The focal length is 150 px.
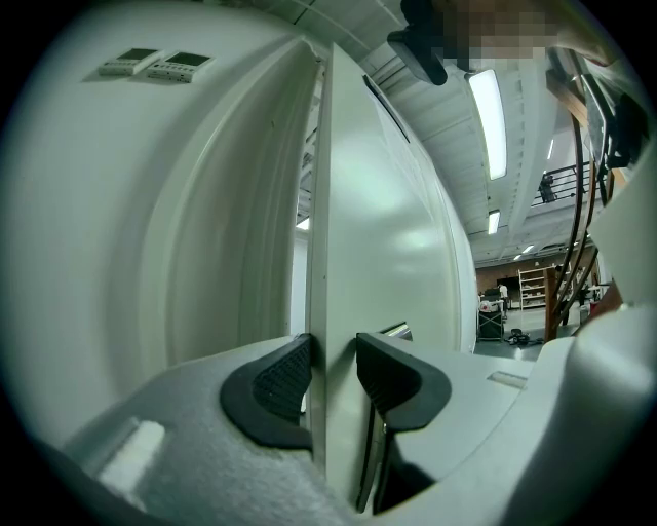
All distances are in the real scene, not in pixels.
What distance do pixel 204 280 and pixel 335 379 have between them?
0.119 m

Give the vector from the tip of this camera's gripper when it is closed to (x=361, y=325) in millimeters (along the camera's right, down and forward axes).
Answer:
(18, -1, 6)

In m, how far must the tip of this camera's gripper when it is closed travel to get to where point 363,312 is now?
0.024

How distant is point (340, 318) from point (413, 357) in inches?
2.11

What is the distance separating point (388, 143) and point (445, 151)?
1.742m

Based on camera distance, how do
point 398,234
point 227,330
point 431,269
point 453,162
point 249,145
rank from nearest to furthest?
point 227,330, point 249,145, point 398,234, point 431,269, point 453,162

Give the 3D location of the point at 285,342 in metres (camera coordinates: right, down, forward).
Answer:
(-0.027, 0.051, 0.087)

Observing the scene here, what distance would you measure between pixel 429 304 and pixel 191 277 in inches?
12.49

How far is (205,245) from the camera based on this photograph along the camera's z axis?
9.6 centimetres

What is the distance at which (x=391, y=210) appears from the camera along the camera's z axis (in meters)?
0.174

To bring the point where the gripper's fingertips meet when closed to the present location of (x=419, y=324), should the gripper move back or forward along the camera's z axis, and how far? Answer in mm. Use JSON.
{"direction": "forward", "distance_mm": 81}

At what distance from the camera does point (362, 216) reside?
134 mm

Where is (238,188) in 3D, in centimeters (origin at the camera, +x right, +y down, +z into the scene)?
(-8.0, -6.3, 11.8)

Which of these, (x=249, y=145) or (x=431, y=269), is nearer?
(x=249, y=145)

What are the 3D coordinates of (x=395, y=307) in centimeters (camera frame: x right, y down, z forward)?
(6.7, 4.9, 14.7)

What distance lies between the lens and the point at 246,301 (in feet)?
0.348

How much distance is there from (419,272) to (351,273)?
15.2 cm

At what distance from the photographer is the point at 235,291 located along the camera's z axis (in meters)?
0.104

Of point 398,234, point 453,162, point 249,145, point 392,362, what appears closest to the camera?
point 392,362

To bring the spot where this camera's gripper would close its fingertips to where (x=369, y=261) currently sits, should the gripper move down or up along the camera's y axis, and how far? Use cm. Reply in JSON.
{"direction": "up", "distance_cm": 5.2}

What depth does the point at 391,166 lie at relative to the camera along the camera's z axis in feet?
0.700

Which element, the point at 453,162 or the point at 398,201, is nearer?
the point at 398,201

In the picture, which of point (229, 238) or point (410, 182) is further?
point (410, 182)

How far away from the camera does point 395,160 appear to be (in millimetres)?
242

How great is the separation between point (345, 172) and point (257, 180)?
83mm

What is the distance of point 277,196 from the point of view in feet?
0.425

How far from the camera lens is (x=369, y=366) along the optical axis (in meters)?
0.088
